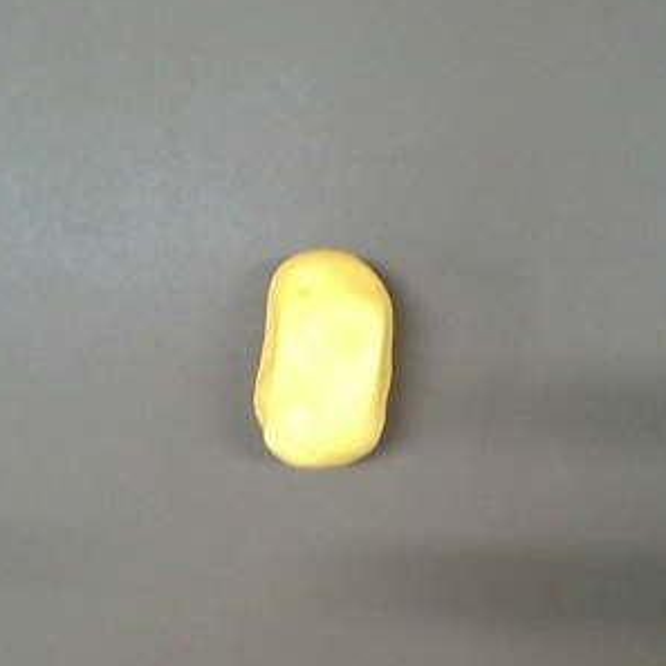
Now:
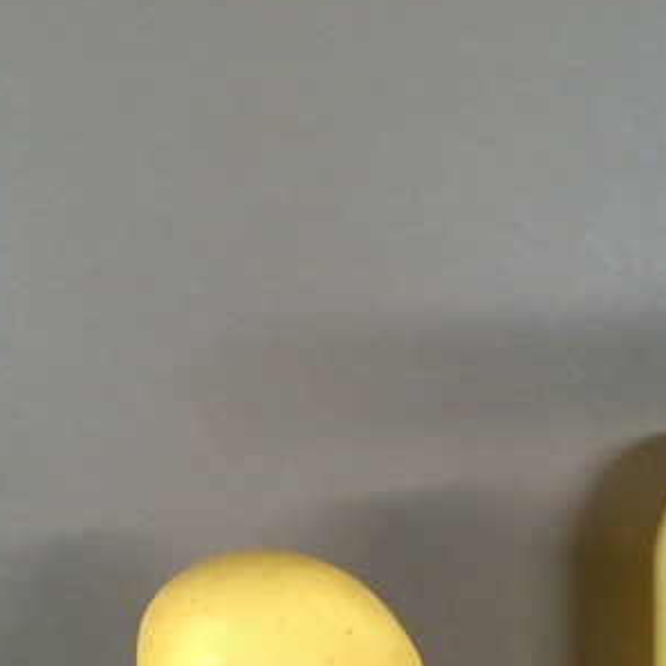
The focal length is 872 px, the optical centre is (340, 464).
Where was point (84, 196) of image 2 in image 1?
out of view
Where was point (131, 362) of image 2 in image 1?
out of view
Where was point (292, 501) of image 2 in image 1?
out of view
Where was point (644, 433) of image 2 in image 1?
out of view
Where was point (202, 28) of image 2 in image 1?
out of view
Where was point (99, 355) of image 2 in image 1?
out of view
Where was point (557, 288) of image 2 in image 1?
out of view
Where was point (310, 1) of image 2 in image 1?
out of view
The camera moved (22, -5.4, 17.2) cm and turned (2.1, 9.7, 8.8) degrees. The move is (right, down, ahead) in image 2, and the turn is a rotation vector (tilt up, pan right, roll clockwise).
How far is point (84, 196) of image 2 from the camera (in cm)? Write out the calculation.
In image 1: out of view, so can't triangulate
Estimated depth ~ 23.1 cm
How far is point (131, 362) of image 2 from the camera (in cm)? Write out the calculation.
In image 1: out of view, so can't triangulate
Estimated depth ~ 23.8 cm
